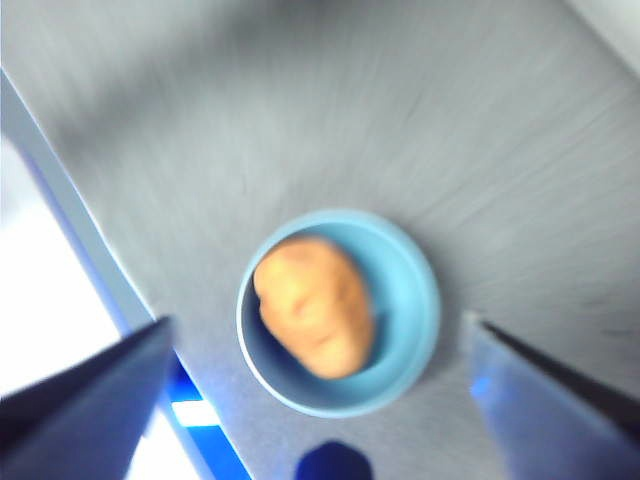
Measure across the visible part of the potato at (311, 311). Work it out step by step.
True size ≈ 6.4 cm
Opposite edges: (279, 341), (357, 272)
Size in pixels = √((357 − 279)² + (341 − 272)²) = 104 px
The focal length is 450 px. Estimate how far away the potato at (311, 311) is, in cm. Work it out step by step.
Distance from the camera = focal length × true size / size in pixels = 450 × 6.4 / 104 = 27.7 cm
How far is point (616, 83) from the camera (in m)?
0.333
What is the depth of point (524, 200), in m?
0.326
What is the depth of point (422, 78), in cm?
35.2
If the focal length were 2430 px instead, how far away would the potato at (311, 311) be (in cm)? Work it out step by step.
Distance from the camera = focal length × true size / size in pixels = 2430 × 6.4 / 104 = 149.5 cm
